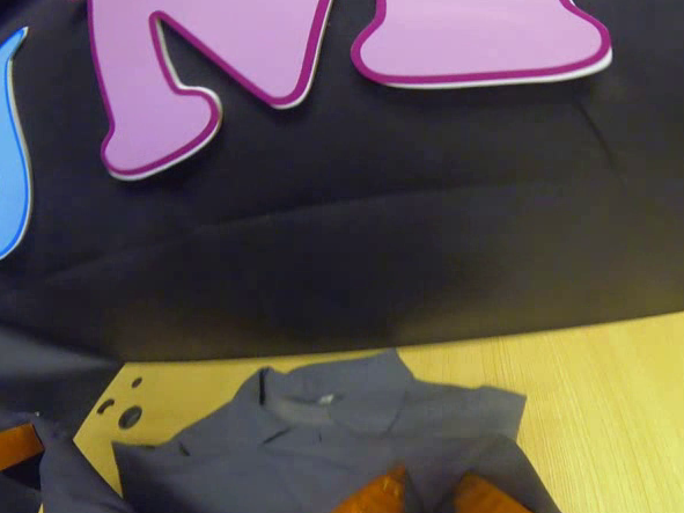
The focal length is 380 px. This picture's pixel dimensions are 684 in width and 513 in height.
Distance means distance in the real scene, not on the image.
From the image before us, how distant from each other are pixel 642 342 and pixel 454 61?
0.389 meters

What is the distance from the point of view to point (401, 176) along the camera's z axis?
25.7 cm

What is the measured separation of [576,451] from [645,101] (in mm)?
336

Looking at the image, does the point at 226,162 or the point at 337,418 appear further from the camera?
the point at 337,418

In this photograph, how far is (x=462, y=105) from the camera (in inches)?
8.36

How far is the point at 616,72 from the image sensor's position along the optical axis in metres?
0.168

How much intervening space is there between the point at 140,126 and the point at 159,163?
3.9 cm

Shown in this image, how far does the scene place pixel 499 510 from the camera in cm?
8.2

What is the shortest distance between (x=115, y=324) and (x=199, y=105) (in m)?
0.394

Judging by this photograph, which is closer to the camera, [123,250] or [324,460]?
[324,460]

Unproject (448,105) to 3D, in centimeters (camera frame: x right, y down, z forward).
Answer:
(6.2, -11.2, 21.4)

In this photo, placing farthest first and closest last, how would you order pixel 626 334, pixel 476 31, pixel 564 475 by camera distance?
pixel 626 334 → pixel 564 475 → pixel 476 31

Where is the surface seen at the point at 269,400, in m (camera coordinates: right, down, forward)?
(-0.093, 0.185, 0.401)

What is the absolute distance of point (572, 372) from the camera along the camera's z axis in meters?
0.319

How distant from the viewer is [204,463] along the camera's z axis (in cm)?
31.6

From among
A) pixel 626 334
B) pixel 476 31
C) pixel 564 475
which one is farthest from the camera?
pixel 626 334

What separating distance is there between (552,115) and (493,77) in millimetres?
51

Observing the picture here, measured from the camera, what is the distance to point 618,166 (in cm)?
21.5

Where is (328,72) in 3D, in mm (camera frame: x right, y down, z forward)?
(-16, -131, 208)

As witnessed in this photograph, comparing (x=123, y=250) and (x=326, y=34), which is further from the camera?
(x=123, y=250)

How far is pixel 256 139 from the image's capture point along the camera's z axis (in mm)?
247

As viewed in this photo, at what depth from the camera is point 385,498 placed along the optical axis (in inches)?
3.98

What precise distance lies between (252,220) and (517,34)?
0.247 meters
